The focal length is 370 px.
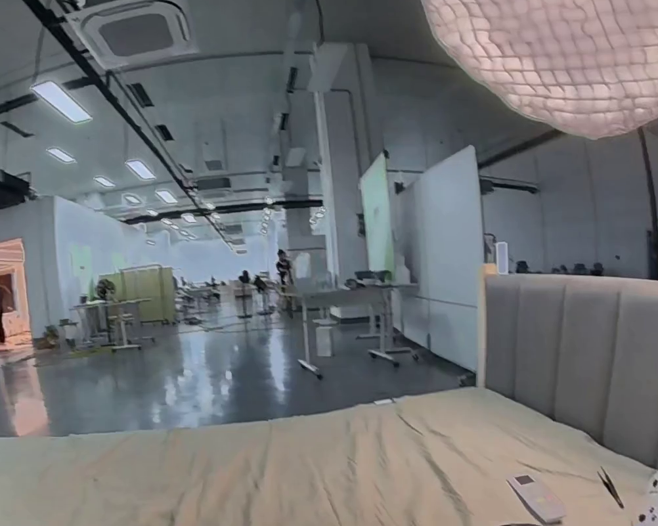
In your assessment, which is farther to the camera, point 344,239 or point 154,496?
point 344,239

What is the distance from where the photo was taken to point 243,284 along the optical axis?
22.397 ft

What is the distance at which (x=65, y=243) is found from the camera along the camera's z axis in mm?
5958

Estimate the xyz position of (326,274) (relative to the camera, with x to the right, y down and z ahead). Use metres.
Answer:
(-0.054, 0.209, 7.150)

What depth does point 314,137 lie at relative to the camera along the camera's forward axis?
719.0cm

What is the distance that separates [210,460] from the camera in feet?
2.264

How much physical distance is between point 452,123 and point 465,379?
643.3cm

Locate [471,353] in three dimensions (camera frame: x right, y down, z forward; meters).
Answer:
(1.148, 0.664, 2.785)

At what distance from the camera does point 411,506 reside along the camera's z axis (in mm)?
502

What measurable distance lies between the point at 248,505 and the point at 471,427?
1.816 feet

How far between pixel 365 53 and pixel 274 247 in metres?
4.101

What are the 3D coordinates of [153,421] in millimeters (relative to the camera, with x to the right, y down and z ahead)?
(-1190, 1052, 2174)

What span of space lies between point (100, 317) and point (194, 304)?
175.0 centimetres

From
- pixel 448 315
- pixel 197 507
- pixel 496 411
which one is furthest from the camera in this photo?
pixel 448 315

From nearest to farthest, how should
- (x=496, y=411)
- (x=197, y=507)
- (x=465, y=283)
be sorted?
(x=197, y=507)
(x=496, y=411)
(x=465, y=283)

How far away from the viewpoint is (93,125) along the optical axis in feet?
19.315

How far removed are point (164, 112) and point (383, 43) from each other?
4304 mm

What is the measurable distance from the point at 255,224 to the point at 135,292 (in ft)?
8.757

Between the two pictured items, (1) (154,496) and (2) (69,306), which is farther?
(2) (69,306)

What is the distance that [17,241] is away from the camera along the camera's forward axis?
549.7cm

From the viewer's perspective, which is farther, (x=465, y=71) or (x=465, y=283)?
(x=465, y=283)

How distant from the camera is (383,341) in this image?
370.5cm

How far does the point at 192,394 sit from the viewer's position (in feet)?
9.131
